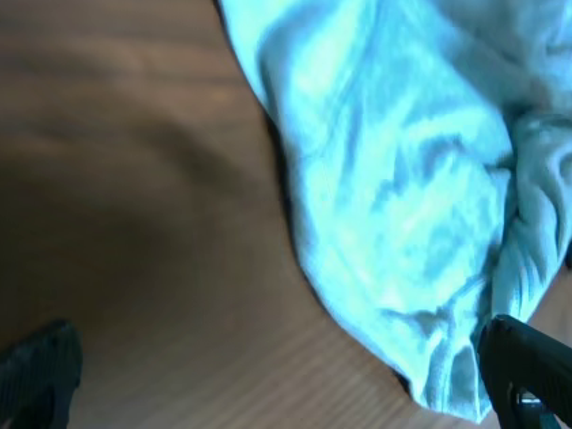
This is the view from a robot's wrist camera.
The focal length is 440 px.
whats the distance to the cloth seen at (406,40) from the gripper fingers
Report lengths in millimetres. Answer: About 219 mm from the cloth.
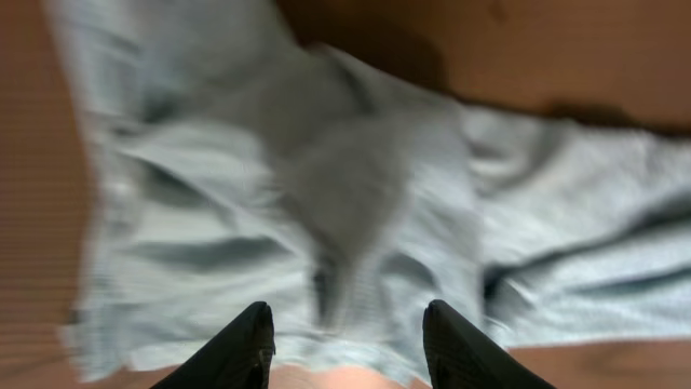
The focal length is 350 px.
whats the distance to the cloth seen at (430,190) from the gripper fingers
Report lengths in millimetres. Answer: About 70 mm from the cloth.
